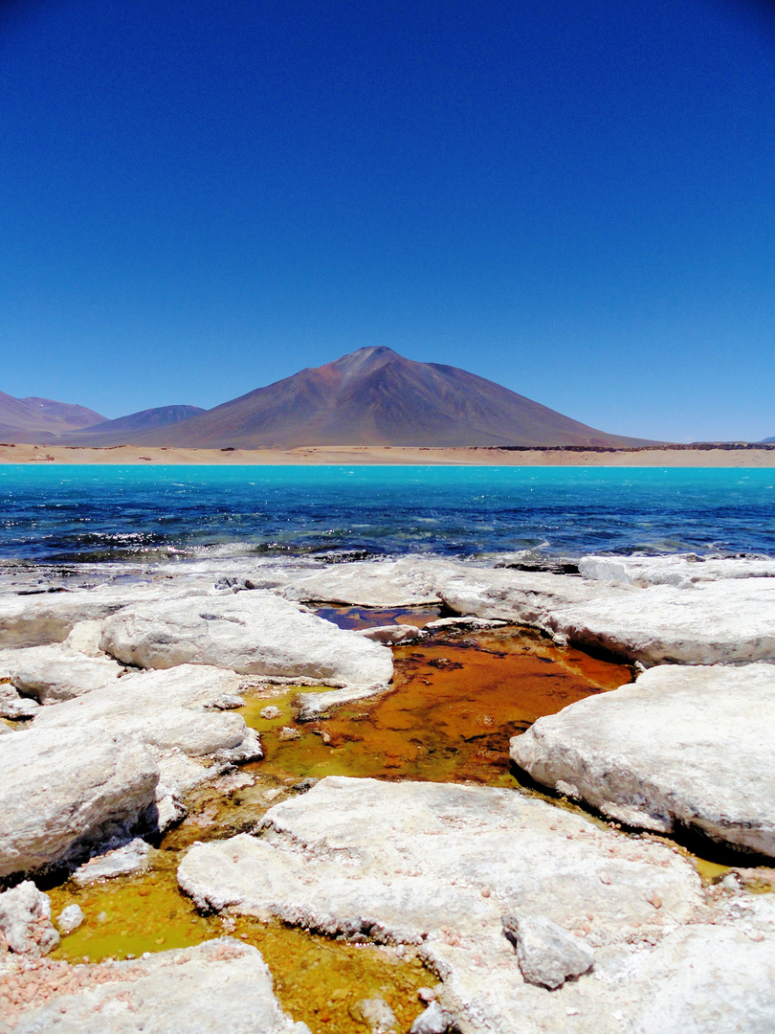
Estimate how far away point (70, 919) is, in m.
3.314
